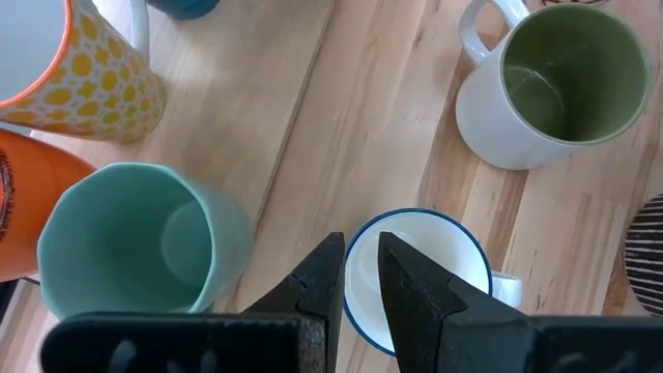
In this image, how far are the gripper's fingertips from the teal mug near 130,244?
around 172 mm
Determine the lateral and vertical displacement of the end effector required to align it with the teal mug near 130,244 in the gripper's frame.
left 139 mm / down 49 mm
